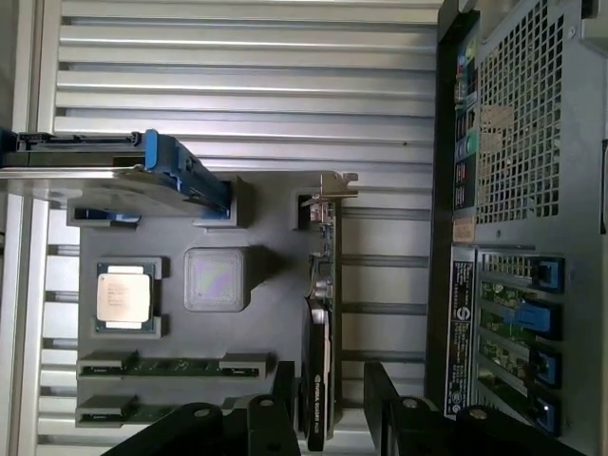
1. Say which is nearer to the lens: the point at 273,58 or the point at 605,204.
The point at 605,204
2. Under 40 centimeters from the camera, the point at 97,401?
Yes
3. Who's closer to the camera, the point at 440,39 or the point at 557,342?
The point at 557,342
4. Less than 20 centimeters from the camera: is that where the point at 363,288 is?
No
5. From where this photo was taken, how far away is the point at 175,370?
28.5 centimeters
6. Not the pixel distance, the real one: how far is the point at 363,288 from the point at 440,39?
20.9 centimeters
